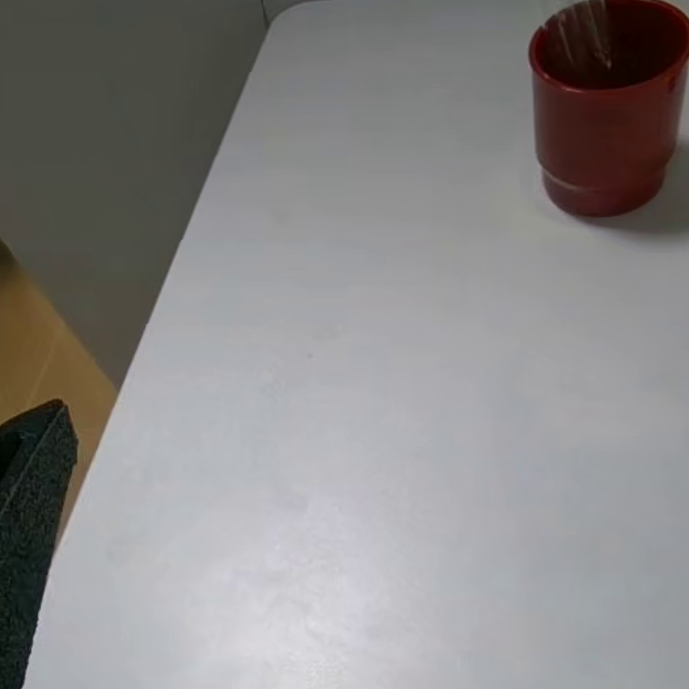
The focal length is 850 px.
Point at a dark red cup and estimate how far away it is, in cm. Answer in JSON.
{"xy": [605, 108], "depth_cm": 41.9}
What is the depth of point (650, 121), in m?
0.428
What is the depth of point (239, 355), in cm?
49.3
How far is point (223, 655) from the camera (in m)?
0.399
